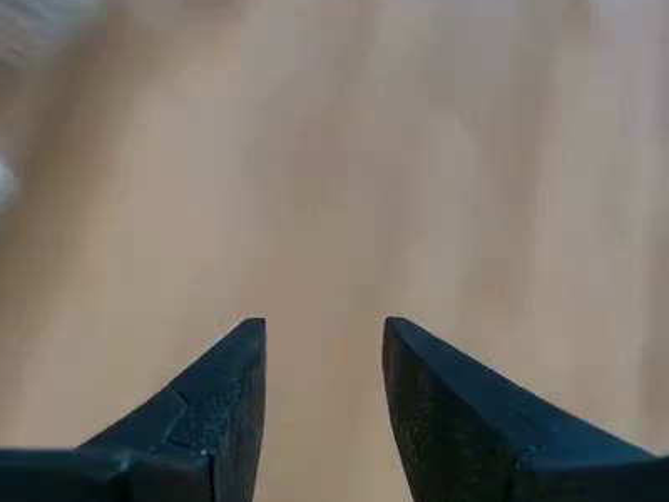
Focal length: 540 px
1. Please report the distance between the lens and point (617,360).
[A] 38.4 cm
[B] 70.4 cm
[A] 38.4 cm
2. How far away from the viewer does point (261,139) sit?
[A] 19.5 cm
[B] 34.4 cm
[B] 34.4 cm
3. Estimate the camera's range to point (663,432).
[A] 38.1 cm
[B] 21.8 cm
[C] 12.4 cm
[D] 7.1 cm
[A] 38.1 cm
